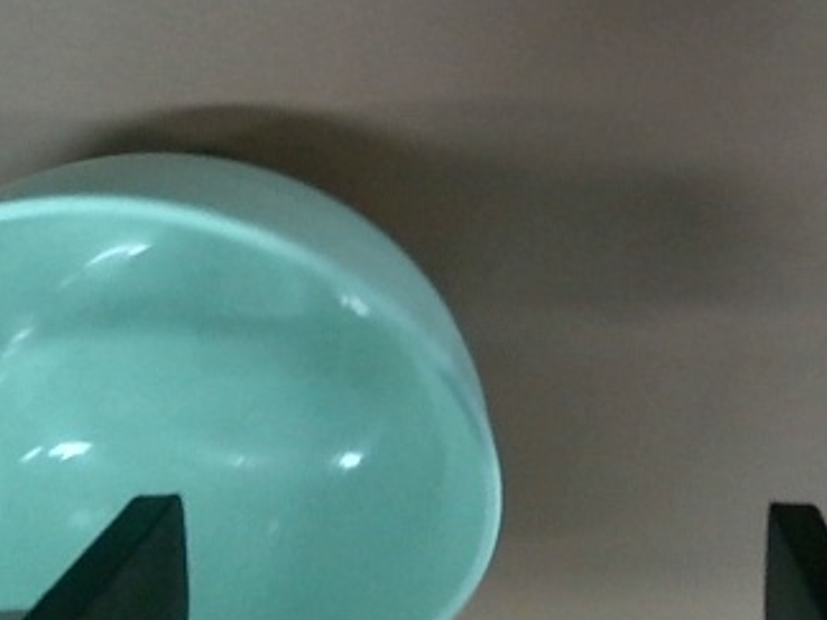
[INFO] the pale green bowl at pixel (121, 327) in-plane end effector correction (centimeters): left: 8.8, then up: 1.4
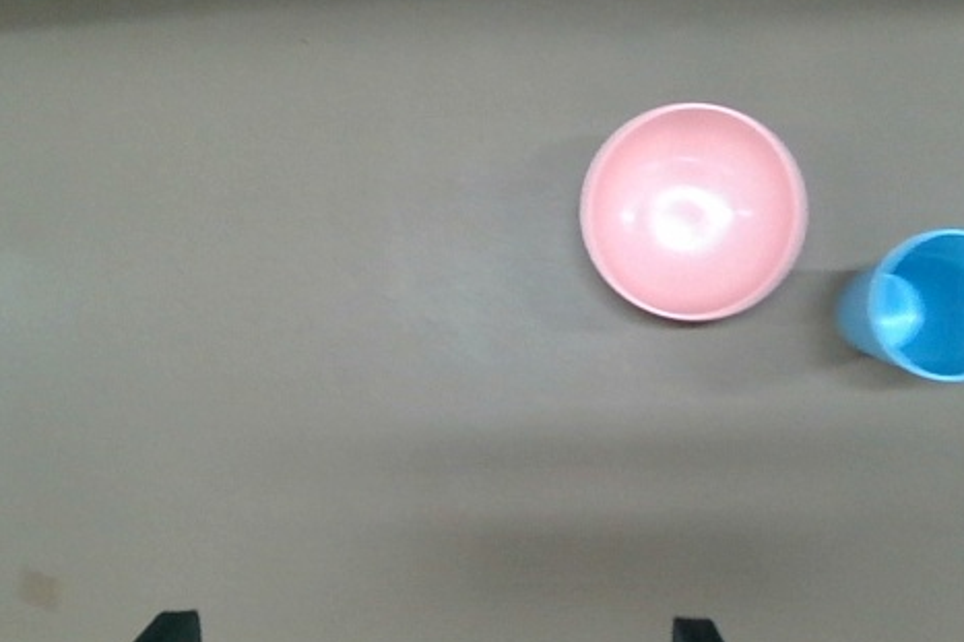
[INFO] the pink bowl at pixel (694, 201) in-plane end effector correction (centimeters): right: 14.8, then up: 11.2
